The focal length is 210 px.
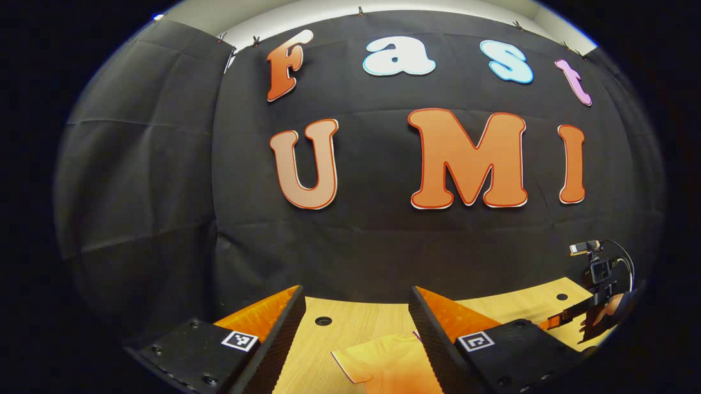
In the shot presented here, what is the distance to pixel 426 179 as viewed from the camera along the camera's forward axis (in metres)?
0.556

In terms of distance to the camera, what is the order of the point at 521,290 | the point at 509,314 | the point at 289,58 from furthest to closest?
the point at 289,58
the point at 521,290
the point at 509,314

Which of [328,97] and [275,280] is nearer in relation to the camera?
[328,97]

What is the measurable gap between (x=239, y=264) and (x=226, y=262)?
5.8 cm

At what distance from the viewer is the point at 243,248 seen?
0.748 m

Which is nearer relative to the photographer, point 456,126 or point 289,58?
point 456,126

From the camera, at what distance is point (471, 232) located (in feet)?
1.767

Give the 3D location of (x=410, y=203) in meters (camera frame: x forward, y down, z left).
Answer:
(0.583, 0.022, -0.176)

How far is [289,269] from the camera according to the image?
71.6 cm

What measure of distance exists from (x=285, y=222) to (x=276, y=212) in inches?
2.10

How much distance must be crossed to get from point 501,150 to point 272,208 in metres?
0.790

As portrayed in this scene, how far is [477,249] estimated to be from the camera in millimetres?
535

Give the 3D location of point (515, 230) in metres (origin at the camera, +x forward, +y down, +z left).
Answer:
(0.495, 0.118, -0.530)

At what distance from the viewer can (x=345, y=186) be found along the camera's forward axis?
0.622 m

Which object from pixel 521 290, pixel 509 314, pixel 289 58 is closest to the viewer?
pixel 509 314

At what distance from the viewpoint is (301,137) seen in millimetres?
638

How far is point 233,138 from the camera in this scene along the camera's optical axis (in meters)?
0.710

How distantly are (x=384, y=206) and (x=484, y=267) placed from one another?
0.417m

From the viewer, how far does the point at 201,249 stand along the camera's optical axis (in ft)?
2.073

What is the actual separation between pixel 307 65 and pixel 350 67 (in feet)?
0.572

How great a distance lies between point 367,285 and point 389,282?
78 mm

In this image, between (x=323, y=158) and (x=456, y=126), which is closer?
(x=456, y=126)

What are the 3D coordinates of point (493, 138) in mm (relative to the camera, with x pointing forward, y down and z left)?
(481, -204, -422)
